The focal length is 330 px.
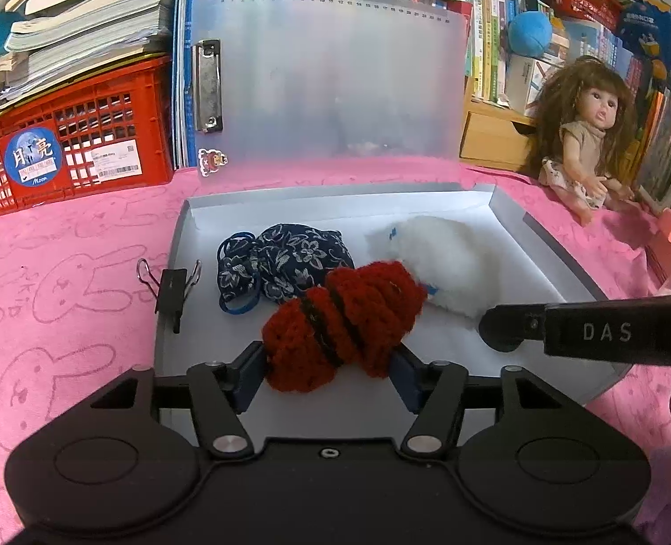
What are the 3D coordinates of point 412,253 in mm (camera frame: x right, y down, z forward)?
(50, -12, 208)

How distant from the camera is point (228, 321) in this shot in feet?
0.624

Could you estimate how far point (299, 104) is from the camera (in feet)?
1.063

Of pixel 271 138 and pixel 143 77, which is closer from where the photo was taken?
pixel 143 77

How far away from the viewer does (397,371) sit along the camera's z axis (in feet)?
0.408

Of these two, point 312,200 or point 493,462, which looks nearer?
point 493,462

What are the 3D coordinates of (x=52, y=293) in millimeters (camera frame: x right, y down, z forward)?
(-226, 17, 192)

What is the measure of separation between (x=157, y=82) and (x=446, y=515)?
0.381 m

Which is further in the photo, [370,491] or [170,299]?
[170,299]

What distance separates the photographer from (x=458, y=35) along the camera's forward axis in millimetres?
306

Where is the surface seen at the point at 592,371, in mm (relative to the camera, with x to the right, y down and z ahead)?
(185, 72, 176)

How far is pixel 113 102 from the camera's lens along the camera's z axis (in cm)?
25.6

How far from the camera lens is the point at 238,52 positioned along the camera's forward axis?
0.884 feet

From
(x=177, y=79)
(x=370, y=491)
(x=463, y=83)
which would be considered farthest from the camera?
(x=463, y=83)

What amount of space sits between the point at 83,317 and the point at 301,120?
0.287 m

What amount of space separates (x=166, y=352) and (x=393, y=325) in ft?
0.368

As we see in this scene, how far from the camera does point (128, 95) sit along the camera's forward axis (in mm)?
258

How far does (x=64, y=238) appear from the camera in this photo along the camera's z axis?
0.800 feet

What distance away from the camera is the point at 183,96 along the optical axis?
0.295 metres

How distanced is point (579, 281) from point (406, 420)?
189mm

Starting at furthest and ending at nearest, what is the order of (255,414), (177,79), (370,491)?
(177,79) > (255,414) > (370,491)

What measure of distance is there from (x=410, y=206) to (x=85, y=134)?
0.356m

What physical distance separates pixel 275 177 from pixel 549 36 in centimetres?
46.0
